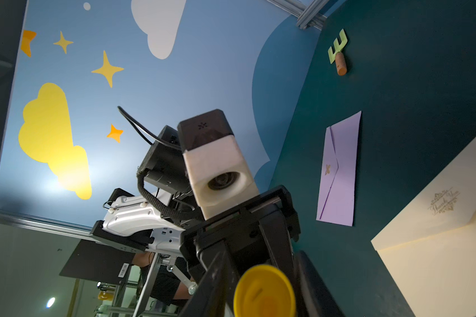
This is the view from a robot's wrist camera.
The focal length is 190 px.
### Rotate the picture 90 degrees clockwise. Does the cream envelope located at (456, 271) end up above or below the purple envelope located at (338, 170)?
below

### Which side of the purple envelope located at (338, 170) do I nudge, right or left, so it ends up closer to the middle of the image?
right

### Towing the purple envelope located at (338, 170) and the cream envelope located at (456, 271) away from the lens together, is the cream envelope located at (456, 271) the trailing one?
yes

### Assuming identical actual sizes, which would cover fewer pixels: the cream envelope located at (456, 271) or the purple envelope located at (338, 170)?
the purple envelope

